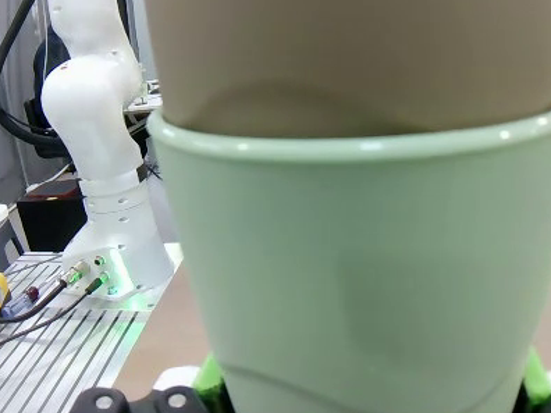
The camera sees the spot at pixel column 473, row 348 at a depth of 7.2 cm.
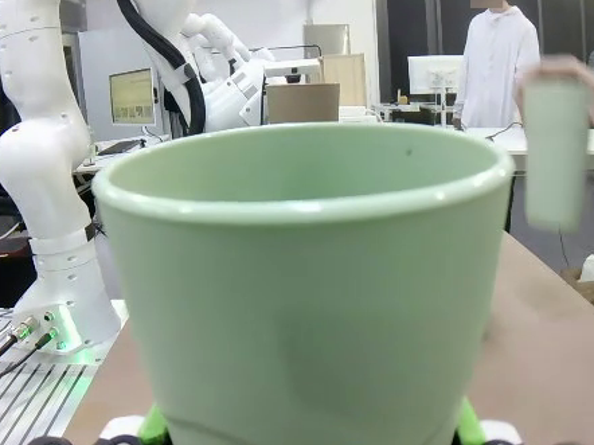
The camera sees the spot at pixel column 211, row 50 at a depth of 244.8 cm.
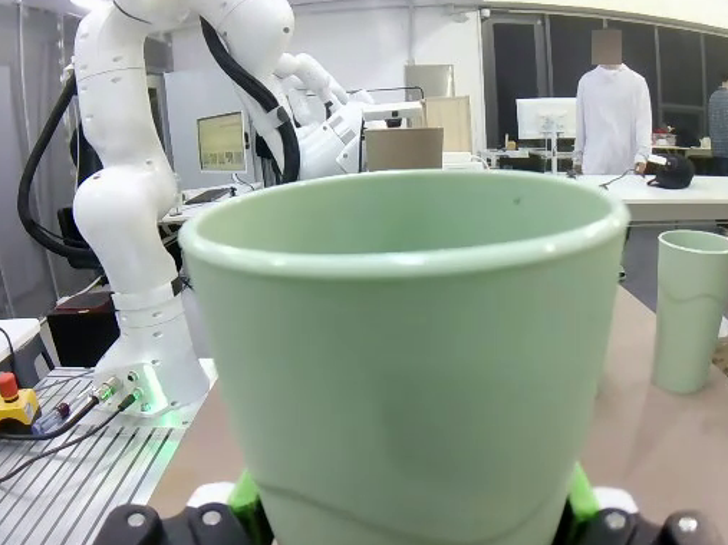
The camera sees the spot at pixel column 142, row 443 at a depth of 70.9 cm.
